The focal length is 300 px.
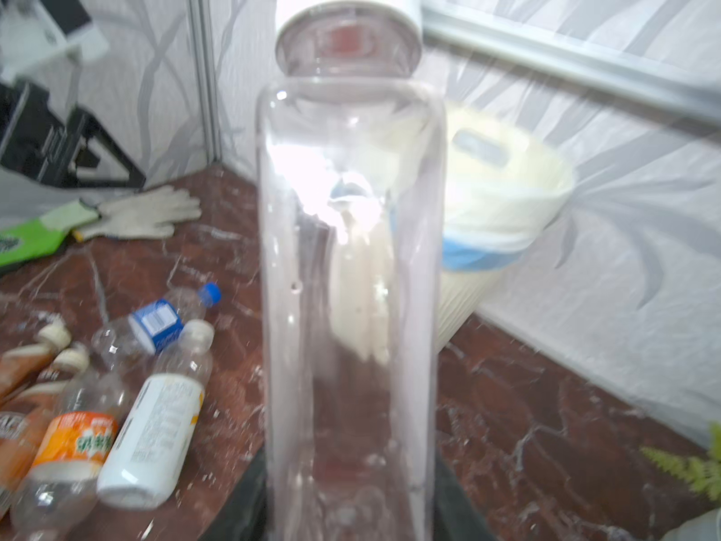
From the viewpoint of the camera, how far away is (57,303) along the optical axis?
415 millimetres

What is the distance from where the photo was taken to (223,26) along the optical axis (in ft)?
2.10

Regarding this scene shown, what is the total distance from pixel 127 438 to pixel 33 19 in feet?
1.11

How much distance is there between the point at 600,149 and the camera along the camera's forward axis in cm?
43.9

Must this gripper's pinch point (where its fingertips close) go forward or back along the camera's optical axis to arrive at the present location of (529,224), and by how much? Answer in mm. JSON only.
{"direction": "forward", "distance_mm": 196}

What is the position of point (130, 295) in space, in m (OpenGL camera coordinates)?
(-0.359, -0.037, -0.452)

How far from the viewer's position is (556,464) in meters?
0.43

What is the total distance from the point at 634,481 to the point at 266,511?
1.924 ft

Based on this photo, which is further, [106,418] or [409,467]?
[106,418]

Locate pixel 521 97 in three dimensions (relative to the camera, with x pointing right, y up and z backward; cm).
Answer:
(23.0, 23.4, -45.4)

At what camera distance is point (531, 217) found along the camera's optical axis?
0.935 feet

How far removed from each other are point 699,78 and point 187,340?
2.190 ft

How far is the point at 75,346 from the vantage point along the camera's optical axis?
0.38 m

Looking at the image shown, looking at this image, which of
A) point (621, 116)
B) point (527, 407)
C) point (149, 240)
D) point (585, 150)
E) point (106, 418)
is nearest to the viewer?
point (106, 418)

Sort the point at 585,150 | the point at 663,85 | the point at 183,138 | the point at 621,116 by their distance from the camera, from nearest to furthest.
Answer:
the point at 663,85 → the point at 621,116 → the point at 585,150 → the point at 183,138

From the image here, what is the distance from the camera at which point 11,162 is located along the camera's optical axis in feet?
0.69

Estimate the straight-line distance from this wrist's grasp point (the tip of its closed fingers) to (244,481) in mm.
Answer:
32

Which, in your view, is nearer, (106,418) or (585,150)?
(106,418)

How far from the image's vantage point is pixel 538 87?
440mm

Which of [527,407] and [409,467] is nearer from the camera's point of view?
[409,467]

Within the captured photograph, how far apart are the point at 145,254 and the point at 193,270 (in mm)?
90

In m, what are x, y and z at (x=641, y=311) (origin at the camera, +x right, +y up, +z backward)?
(0.440, -0.060, -0.506)

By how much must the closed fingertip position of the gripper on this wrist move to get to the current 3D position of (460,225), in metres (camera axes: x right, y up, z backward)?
(0.093, 0.088, -0.178)

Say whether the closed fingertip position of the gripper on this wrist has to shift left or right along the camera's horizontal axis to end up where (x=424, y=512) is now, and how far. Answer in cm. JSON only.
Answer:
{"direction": "right", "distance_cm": 2.0}

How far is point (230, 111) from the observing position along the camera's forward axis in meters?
0.74

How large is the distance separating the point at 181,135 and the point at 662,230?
3.110ft

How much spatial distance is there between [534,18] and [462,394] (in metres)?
0.49
